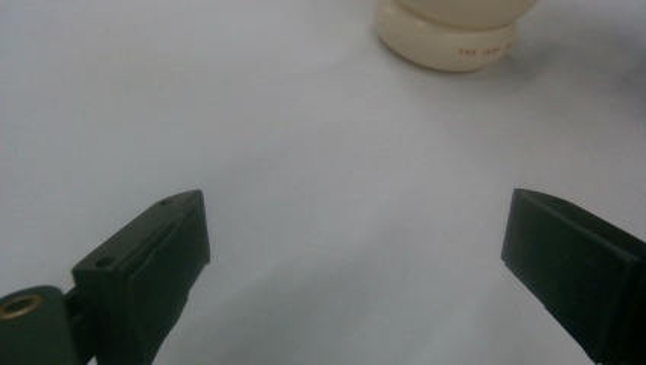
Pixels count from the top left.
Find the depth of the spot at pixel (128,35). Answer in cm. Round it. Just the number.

23

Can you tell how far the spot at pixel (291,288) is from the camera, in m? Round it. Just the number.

0.13

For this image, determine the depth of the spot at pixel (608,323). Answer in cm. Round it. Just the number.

6

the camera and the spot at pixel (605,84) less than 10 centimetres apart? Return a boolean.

false

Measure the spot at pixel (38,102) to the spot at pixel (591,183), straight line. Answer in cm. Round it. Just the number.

31

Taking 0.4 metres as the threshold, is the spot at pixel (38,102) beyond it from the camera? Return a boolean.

false

